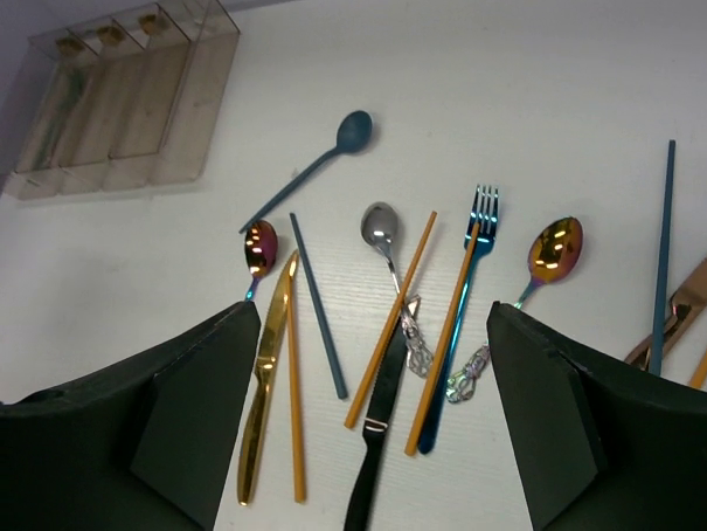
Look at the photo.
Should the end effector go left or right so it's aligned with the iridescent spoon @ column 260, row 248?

Left, that's it.

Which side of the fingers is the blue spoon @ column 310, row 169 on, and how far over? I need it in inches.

Approximately 2.4 inches left.

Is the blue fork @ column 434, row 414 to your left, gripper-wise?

nope

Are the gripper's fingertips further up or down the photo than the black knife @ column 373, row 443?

In the photo, the gripper's fingertips appear further up.

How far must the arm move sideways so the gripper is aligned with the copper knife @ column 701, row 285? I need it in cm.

22.7 centimetres right to line up with the copper knife @ column 701, row 285.

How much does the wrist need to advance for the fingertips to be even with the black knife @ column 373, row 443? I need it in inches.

About 1.3 inches.

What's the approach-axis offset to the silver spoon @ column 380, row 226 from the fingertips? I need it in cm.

Close to 19.7 centimetres.

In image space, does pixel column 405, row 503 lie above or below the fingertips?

Pixel column 405, row 503 appears below the fingertips in the image.

